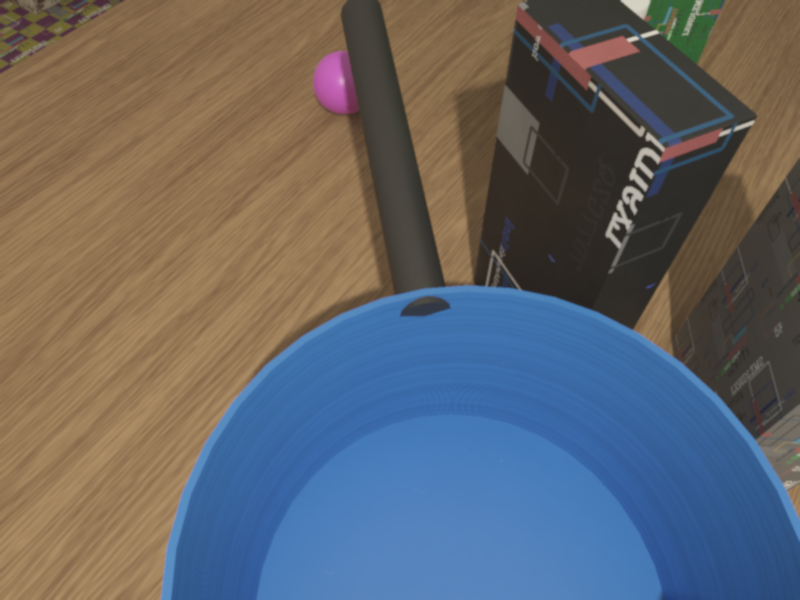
[request] By what amount is the ball at pixel (335,84) deeper than the box at pixel (600,157)?
[reply] 0.222 metres
[request] By what amount is the spot at (140,371) deeper than the spot at (307,358)?
[reply] 0.114 metres
[request] I need to know: is the spot at (754,143) nearer the camera than the spot at (738,470) is?
[reply] nope
[request] Estimate how far from the lens the spot at (517,574) is.
[reply] 0.293 metres
[request] How far is the spot at (565,132) from where the picture was taken?
[reply] 0.243 metres
[request] Please determine how far apart the spot at (754,143) and the ball at pixel (335,84) are.
[reply] 0.314 metres
[request] distance camera the spot at (729,195)
[reply] 0.436 metres
